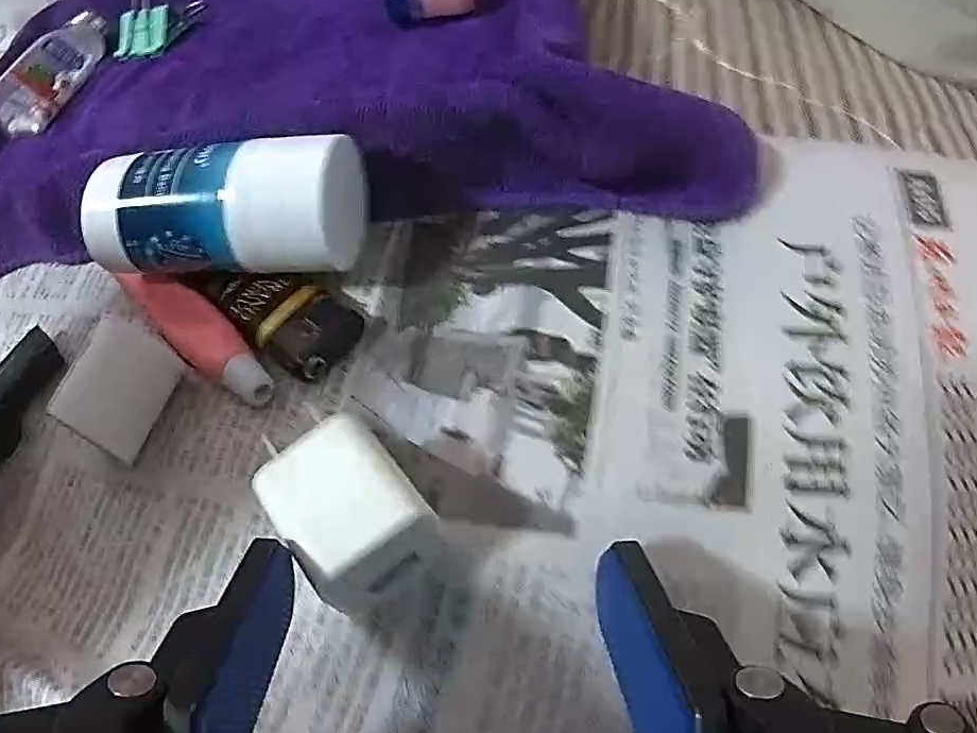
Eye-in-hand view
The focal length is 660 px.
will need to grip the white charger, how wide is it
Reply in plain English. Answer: About 2.5 cm across.
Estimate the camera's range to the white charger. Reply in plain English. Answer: Its depth is about 11.7 cm.
